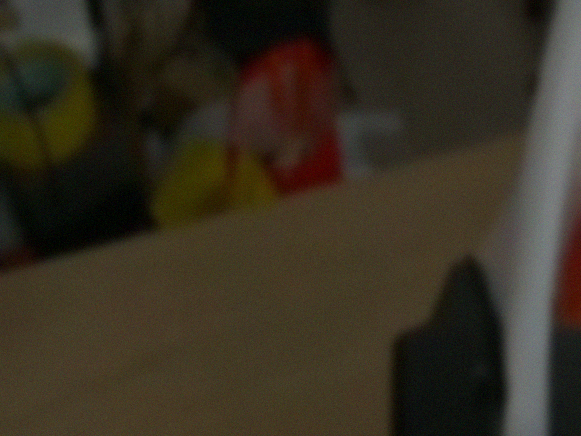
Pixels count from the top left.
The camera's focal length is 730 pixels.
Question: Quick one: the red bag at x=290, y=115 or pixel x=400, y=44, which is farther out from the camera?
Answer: Pixel x=400, y=44, by depth.

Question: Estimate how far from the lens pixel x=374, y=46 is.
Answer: 226.3 cm, roughly.

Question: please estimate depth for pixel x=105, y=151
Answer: It's roughly 94.9 cm from the lens.

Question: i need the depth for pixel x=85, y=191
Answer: I'd say 92.4 cm.

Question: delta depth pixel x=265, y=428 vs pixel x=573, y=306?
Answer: I'd say 40.2 cm.

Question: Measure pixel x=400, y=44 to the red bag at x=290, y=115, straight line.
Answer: The distance is about 70.1 cm.

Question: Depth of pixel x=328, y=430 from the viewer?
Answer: It's 56.6 cm away.

